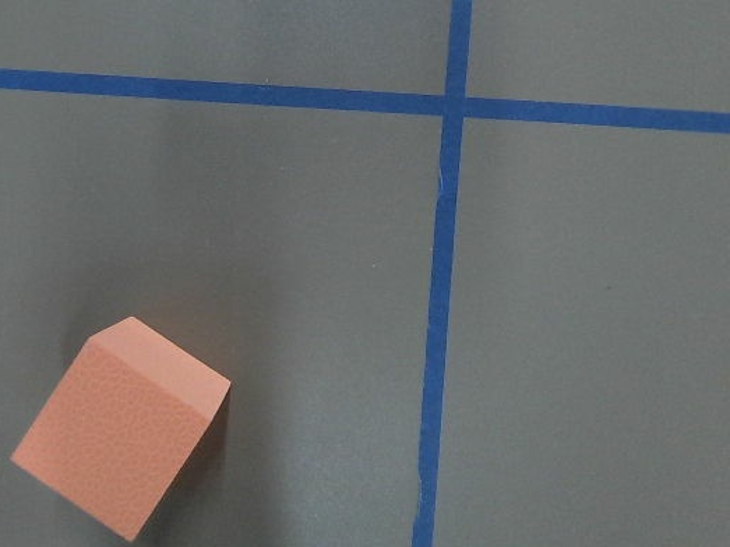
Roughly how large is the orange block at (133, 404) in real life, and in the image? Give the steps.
Physical size ≈ 8.2 cm
Edge pixels: (70, 500), (174, 344)
Size in the image = √((174 − 70)² + (500 − 344)²) = 187 px
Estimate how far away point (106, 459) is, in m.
0.253
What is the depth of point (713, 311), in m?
0.315
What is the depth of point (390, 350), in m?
0.321
